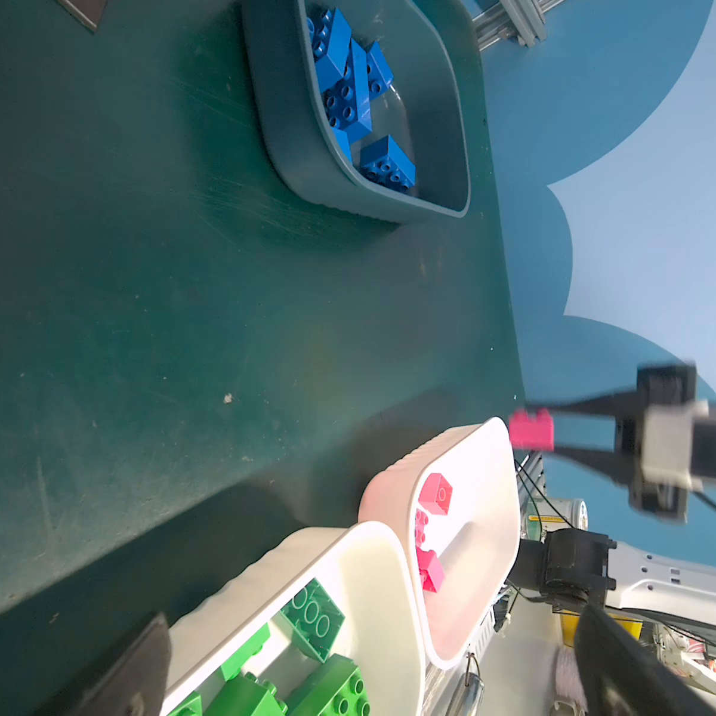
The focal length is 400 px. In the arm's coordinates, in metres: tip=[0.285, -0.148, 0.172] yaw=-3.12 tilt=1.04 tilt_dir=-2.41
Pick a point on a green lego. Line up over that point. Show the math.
Green lego: at (314, 615)
Where the gripper would land: (101, 528)
Gap right in the image ≈ 0.124 m
Gap up in the image ≈ -0.071 m
Image right, in the arm's axes = (cos(yaw), sin(yaw)) = (cos(-3.12), sin(-3.12)) = (-1.000, -0.022)
Image up, in the arm's axes = (-sin(yaw), cos(yaw)) = (0.022, -1.000)
Move = gap right * image right + gap up * image up = 0.124 * (-1.000, -0.022) + (-0.071) * (0.022, -1.000) = (-0.126, 0.068) m
Goal = tip + move = (0.285, -0.148) + (-0.126, 0.068) = (0.159, -0.080) m
Length of the move = sqrt((-0.126)^2 + 0.068^2) = 0.143 m
Lined up to begin with (within 0.02 m)? 0.143 >= 0.02, so no
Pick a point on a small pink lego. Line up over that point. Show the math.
Small pink lego: at (533, 431)
Where the gripper would land: (101, 528)
Gap right in the image ≈ 0.243 m
Gap up in the image ≈ 0.043 m
Image right, in the arm's axes = (cos(yaw), sin(yaw)) = (cos(-3.12), sin(-3.12)) = (-1.000, -0.022)
Image up, in the arm's axes = (-sin(yaw), cos(yaw)) = (0.022, -1.000)
Move = gap right * image right + gap up * image up = 0.243 * (-1.000, -0.022) + 0.043 * (0.022, -1.000) = (-0.242, -0.048) m
Goal = tip + move = (0.285, -0.148) + (-0.242, -0.048) = (0.043, -0.196) m
Length of the move = sqrt((-0.242)^2 + (-0.048)^2) = 0.247 m
Lined up to begin with (within 0.02 m)? 0.247 >= 0.02, so no
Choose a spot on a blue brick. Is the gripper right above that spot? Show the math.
Blue brick: at (377, 65)
Where the gripper would land: (101, 528)
Gap right in the image ≈ 0.170 m
Gap up in the image ≈ 0.337 m
Image right, in the arm's axes = (cos(yaw), sin(yaw)) = (cos(-3.12), sin(-3.12)) = (-1.000, -0.022)
Image up, in the arm's axes = (-sin(yaw), cos(yaw)) = (0.022, -1.000)
Move = gap right * image right + gap up * image up = 0.170 * (-1.000, -0.022) + 0.337 * (0.022, -1.000) = (-0.163, -0.341) m
Goal = tip + move = (0.285, -0.148) + (-0.163, -0.341) = (0.122, -0.489) m
Length of the move = sqrt((-0.163)^2 + (-0.341)^2) = 0.378 m
Lined up (within 0.02 m)? 0.378 >= 0.02, so no
